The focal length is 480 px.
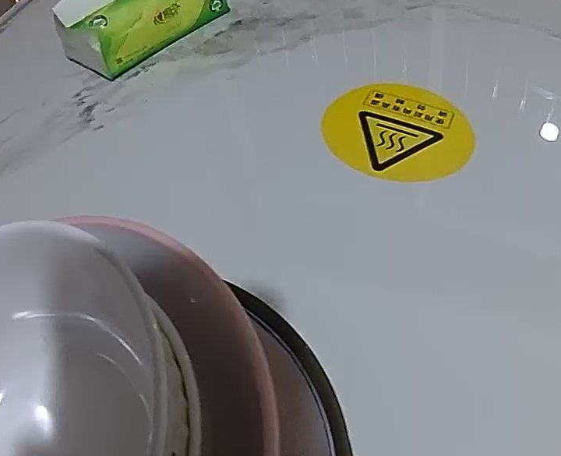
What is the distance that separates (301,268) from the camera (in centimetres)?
24.6

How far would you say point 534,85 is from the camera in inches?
12.92

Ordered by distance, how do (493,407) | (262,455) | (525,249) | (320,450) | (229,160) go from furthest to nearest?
(229,160), (525,249), (493,407), (320,450), (262,455)

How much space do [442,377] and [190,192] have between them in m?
0.179

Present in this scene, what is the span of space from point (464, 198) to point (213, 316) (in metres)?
0.192

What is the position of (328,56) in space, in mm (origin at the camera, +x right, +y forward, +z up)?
(38, 364, 138)

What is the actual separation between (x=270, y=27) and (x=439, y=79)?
15.5 cm

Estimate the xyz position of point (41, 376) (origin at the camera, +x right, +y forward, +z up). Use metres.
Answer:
(-0.080, 0.141, -0.046)

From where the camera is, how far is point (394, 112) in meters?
0.313

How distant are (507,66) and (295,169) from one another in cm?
20.8

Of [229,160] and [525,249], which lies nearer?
[525,249]

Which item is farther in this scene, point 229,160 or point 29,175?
point 29,175

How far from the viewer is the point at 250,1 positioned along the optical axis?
1.464 ft

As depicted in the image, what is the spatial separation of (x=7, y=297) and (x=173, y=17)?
332 mm

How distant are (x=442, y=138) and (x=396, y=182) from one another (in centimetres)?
5.3

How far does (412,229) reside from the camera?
0.253 meters

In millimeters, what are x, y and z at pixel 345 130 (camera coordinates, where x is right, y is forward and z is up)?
(42, 306, 65)

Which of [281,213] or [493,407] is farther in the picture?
[281,213]

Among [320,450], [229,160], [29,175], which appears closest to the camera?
[320,450]

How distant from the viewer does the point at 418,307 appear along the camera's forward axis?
22.5cm

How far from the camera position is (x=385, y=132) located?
302 mm

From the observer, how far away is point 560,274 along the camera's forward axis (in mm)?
228

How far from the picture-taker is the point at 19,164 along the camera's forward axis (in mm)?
346
